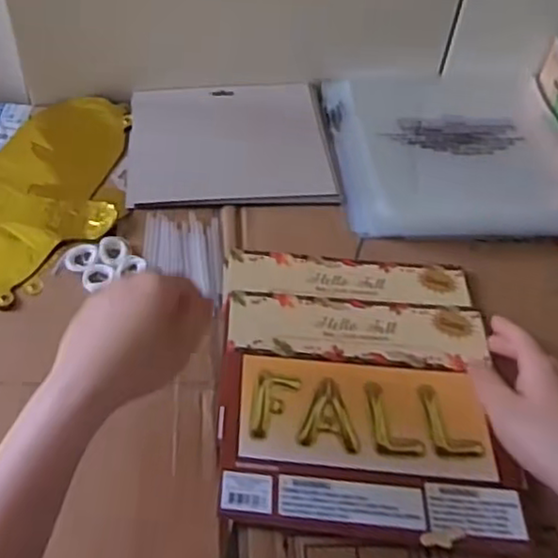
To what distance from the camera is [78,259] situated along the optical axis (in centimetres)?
58.0

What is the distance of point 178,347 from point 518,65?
546mm

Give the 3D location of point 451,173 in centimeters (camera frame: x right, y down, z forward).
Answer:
(16.3, -10.7, 66.4)

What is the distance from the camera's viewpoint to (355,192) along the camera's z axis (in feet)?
2.115

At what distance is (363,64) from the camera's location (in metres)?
0.730

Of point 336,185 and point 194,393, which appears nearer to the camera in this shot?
point 194,393

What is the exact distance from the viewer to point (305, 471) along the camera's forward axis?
0.499 m

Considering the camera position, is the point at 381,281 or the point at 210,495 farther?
the point at 381,281

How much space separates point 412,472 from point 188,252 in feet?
0.788

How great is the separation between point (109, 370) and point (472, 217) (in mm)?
391

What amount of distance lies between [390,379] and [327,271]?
0.102 metres

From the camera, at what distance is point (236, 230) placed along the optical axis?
24.34 inches

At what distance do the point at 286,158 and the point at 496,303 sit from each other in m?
0.229

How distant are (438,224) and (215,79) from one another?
0.929 ft

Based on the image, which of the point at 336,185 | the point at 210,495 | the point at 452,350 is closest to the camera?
the point at 210,495

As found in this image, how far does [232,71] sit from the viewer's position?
2.344ft

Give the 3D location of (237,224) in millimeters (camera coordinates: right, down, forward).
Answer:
(-40, -54, 623)

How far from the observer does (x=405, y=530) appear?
0.488 meters

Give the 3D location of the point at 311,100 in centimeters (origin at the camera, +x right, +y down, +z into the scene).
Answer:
(3.6, -19.7, 71.5)

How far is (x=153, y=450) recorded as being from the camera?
1.651 ft

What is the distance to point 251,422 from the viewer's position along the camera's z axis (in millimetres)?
511

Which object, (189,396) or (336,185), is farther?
(336,185)

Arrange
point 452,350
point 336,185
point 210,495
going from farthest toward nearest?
1. point 336,185
2. point 452,350
3. point 210,495
